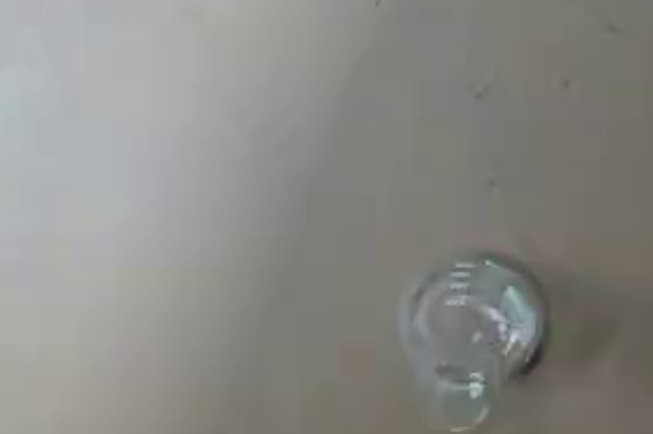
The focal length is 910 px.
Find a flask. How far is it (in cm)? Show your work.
Position in the image: (470, 338)
Edges: (419, 387), (524, 270)
Apparent span = sqrt((524 - 419)^2 + (387 - 270)^2) = 157 px
Real span: about 10.2 cm
Depth = focal length * real span / apparent span = 910 * 10.2 / 157 = 59.1 cm
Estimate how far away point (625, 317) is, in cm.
56.3
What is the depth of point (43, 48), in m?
0.601
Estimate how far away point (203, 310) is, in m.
0.600
